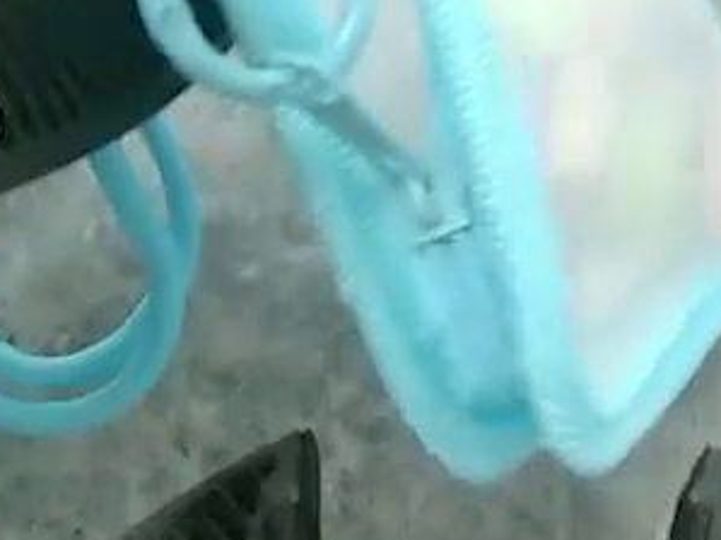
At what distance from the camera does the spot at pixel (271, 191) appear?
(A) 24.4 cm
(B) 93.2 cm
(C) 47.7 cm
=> A
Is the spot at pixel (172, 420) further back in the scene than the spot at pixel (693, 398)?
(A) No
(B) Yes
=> A
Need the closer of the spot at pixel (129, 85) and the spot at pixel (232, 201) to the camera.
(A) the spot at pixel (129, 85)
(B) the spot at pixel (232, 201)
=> A
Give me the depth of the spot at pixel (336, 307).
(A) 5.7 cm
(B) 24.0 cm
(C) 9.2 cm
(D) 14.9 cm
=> B
